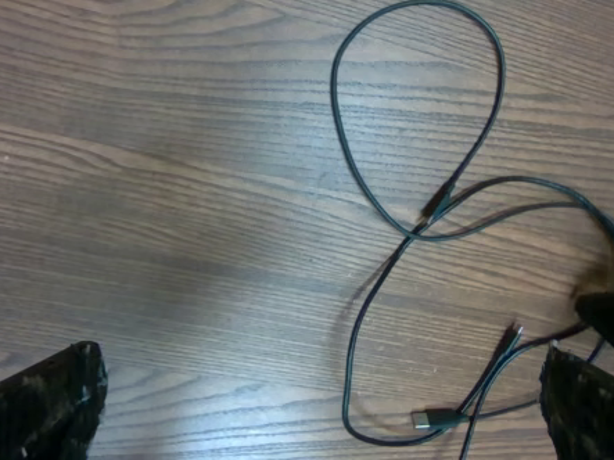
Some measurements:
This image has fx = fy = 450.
### how do i move the hand so it points straight at the small thin connector @ <442, 417>, left/right and up/down
Measure in inches. Answer in JSON. Count right and down as positive.
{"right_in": 3.9, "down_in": 10.5}

### Along the gripper's pointing direction, would the small thin connector @ <442, 417> lie beyond a 18in advance? Answer in JSON.
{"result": false}

